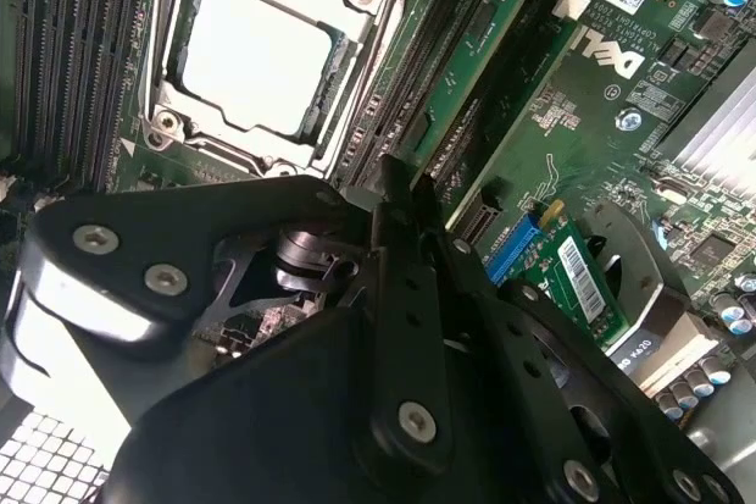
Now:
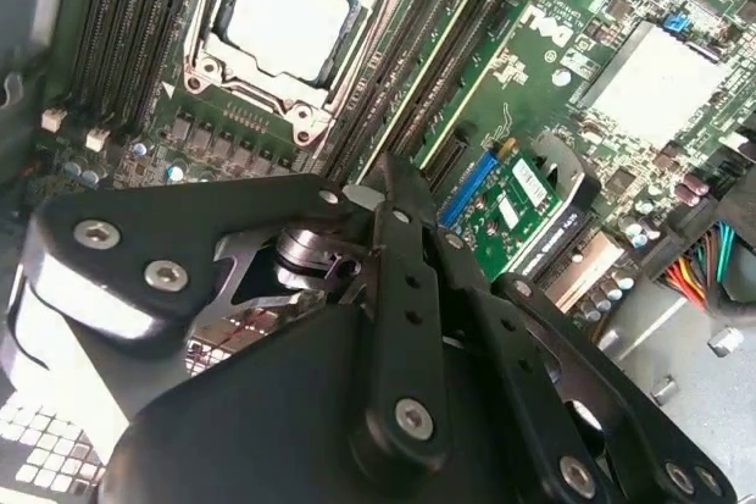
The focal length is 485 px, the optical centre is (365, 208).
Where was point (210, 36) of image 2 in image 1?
[164, 84]
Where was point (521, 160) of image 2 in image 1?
[569, 238]
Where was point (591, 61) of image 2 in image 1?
[672, 97]
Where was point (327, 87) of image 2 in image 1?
[313, 140]
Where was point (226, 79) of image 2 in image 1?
[190, 135]
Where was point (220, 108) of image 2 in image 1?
[189, 166]
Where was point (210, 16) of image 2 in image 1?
[162, 60]
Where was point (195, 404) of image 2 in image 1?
on the gripper
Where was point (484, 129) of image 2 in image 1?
[522, 187]
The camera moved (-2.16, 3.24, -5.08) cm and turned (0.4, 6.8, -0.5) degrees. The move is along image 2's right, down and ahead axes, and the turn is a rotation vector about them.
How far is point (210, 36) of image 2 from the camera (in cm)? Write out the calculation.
Match in image 1: (164, 84)
Lens distortion: small
With the camera's turn undone = (164, 84) rotated by (-0.4, -6.8, 0.5) degrees = (94, 78)
Parallax in x = 94 - 210 = -116 px
Pixels from centre = 94 - 365 = -271 px
Depth = (focal length × move right - pixels from centre × move ahead) / parallax = (485 × (-2.16) - (-271) × (-5.08)) / (-116) = (-1047.6 - 1376.68) / (-116) = -2424.28 / (-116) = 20.9 cm
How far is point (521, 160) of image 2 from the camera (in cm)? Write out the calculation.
Match in image 1: (569, 238)
Lens distortion: small
With the camera's turn undone = (569, 238) rotated by (-0.4, -6.8, 0.5) degrees = (504, 242)
Parallax in y = 242 - 160 = 82 px
Pixels from centre = 242 - 208 = 34 px
Depth = (focal length × move down - pixels from centre × move ahead) / parallax = (485 × 3.24 - 34 × (-5.08)) / 82 = (1571.4 - (-172.72)) / 82 = 1744.12 / 82 = 21.3 cm
